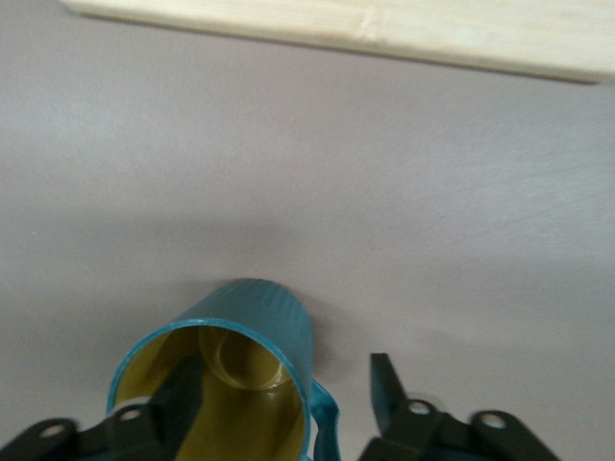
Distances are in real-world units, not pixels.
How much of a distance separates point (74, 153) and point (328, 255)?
0.17 meters

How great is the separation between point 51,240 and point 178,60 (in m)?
0.14

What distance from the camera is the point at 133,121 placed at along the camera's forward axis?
0.732 feet

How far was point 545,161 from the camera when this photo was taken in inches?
8.64

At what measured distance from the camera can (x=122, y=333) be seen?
0.768ft

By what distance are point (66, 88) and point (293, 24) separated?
0.468 ft

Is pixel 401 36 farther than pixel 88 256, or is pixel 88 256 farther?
pixel 88 256

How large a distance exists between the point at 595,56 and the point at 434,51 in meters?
0.09

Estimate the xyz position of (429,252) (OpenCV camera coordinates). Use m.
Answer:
(0.072, 0.012, 0.226)

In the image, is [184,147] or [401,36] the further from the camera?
[184,147]

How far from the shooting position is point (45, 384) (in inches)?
9.46

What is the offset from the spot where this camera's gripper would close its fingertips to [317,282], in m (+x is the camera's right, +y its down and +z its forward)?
(0.015, -0.029, 0.062)

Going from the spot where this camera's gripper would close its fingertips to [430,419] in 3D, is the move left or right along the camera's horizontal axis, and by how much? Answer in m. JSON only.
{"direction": "right", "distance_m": 0.045}

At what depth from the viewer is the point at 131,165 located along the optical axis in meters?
0.23

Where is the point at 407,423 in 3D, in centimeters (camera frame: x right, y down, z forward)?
(2.7, 5.3, 10.3)

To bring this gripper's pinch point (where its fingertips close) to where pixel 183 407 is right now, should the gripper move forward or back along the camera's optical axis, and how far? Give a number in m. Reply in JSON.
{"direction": "back", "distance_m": 0.032}

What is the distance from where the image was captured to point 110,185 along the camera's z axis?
0.23 meters

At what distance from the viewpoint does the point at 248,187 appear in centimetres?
22.3

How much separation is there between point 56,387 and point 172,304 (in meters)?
0.10

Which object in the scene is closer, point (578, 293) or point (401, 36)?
point (401, 36)

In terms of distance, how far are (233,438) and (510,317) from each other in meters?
0.17

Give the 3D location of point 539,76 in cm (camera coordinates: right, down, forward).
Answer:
(13.0, -8.8, 20.8)

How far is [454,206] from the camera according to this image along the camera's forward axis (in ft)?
0.73

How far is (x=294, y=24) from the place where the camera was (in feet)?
0.66

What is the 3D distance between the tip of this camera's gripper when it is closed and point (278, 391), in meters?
0.07
